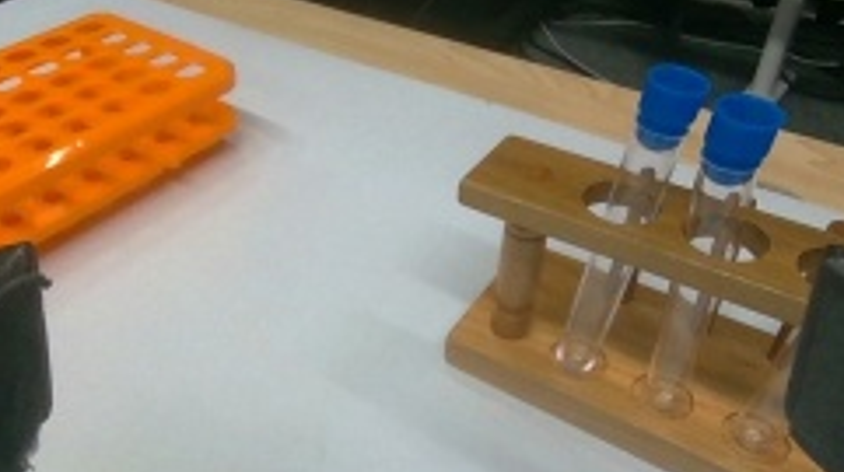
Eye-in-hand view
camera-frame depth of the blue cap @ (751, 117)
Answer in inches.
Roughly 7.3 in.
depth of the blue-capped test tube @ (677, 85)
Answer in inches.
Roughly 7.9 in.
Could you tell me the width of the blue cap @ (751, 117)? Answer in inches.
Roughly 0.5 in.
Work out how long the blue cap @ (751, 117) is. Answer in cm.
Roughly 2.2 cm.
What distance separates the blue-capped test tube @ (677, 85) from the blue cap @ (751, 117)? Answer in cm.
Roughly 2.1 cm.
